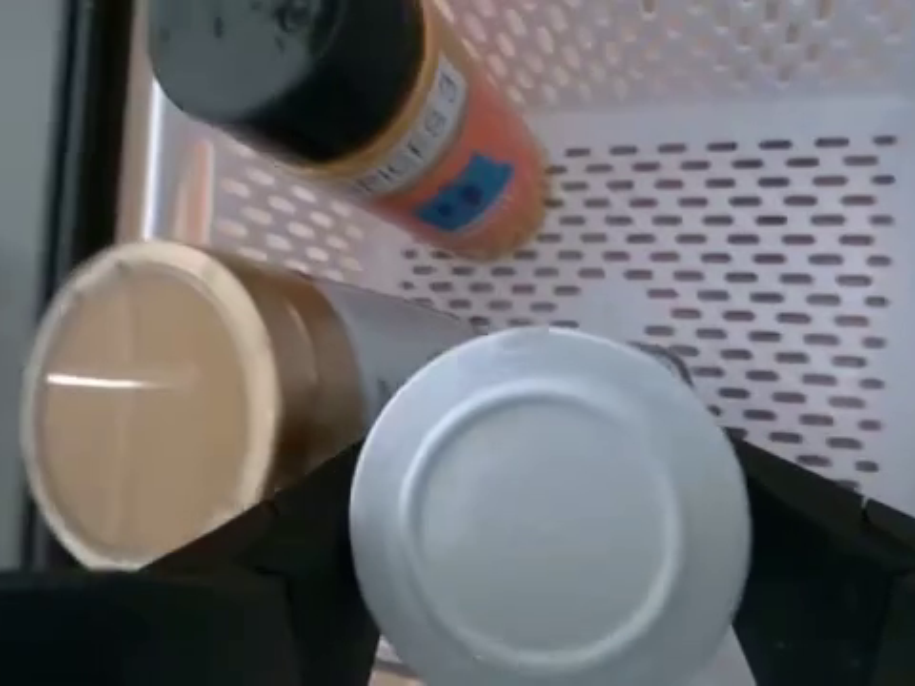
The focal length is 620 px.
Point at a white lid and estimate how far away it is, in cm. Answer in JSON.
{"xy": [553, 517], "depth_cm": 7.0}
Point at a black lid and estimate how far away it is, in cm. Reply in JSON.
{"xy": [290, 69], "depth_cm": 9.9}
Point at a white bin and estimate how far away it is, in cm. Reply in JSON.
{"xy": [820, 227], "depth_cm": 16.9}
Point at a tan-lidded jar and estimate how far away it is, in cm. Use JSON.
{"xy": [218, 368], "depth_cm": 9.7}
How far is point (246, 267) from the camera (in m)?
0.101
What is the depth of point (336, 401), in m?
0.101
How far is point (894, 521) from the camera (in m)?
0.068
